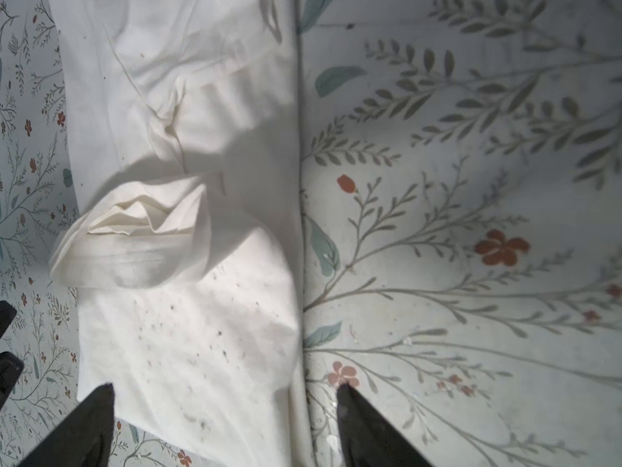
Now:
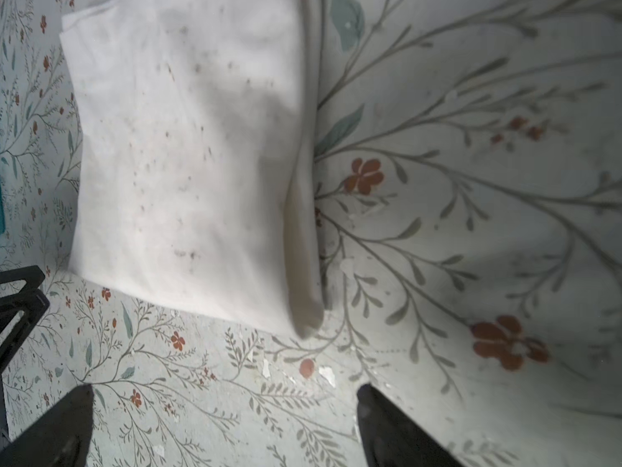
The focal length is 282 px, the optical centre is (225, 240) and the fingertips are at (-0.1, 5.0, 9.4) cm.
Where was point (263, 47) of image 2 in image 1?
[265, 289]
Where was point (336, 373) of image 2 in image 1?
out of view
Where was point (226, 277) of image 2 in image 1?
[234, 456]
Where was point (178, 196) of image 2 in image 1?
[186, 367]
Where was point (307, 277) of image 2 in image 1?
[304, 453]
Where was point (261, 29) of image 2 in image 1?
[261, 275]
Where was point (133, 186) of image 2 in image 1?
[139, 339]
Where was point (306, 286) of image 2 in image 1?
[303, 461]
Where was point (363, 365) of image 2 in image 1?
out of view
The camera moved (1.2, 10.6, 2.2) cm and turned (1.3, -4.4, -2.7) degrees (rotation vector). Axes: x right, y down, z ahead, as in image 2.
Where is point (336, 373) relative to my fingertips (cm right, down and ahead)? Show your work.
Same point in image 1: out of view, so can't triangulate
Estimated depth ~ 13.8 cm
Right of the camera ~ 5.4 cm
Down from the camera ~ 6.1 cm
From the fingertips = (right, down, depth) - fingertips = (5.4, 6.1, 13.8) - (-0.1, 5.0, 9.4) = (5.5, 1.1, 4.4) cm
Between the fingers? no
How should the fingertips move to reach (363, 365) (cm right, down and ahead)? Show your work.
Same point in image 1: out of view, so can't triangulate
Estimated depth ~ 13.0 cm
Right of the camera ~ 6.4 cm
Down from the camera ~ 5.4 cm
From the fingertips = (right, down, depth) - fingertips = (6.4, 5.4, 13.0) - (-0.1, 5.0, 9.4) = (6.5, 0.4, 3.6) cm
Between the fingers? no
